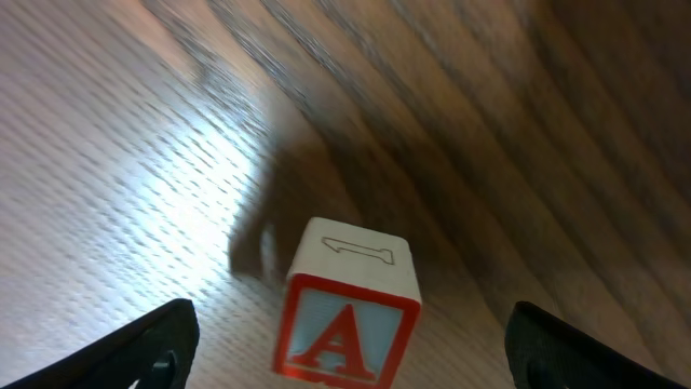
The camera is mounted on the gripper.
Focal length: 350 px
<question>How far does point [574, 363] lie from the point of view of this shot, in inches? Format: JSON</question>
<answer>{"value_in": 2.6}</answer>
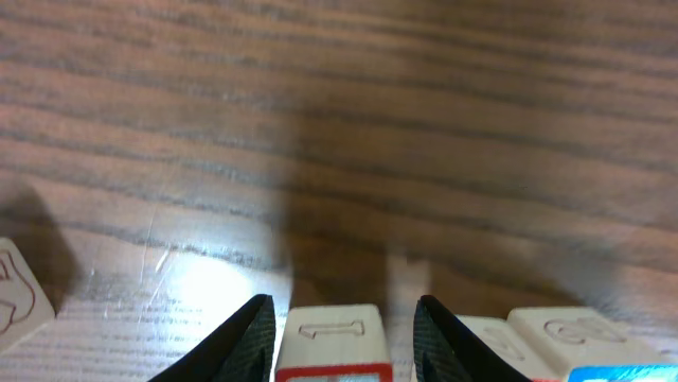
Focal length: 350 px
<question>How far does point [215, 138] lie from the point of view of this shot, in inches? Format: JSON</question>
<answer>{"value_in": 4.1}</answer>
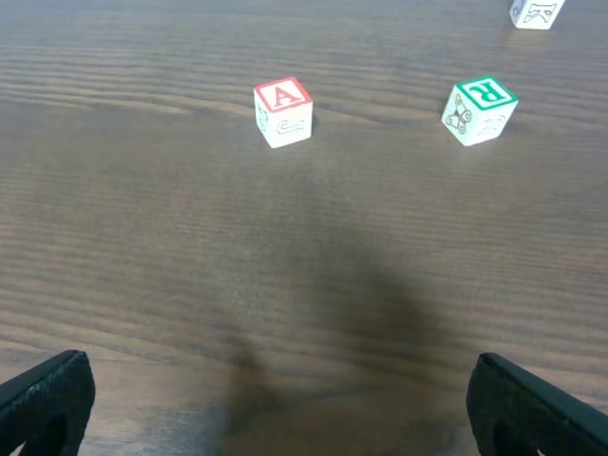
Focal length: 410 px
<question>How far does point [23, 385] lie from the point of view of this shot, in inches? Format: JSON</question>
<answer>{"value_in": 2.8}</answer>
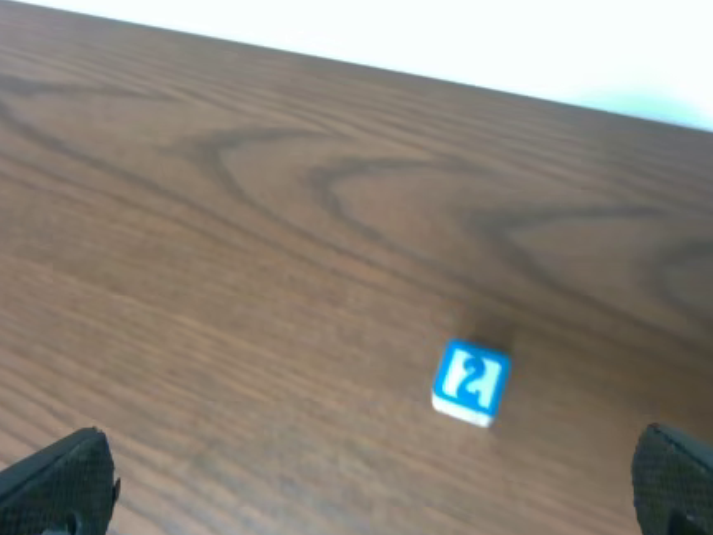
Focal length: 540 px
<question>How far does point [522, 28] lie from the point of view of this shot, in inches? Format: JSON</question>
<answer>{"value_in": 12.7}</answer>
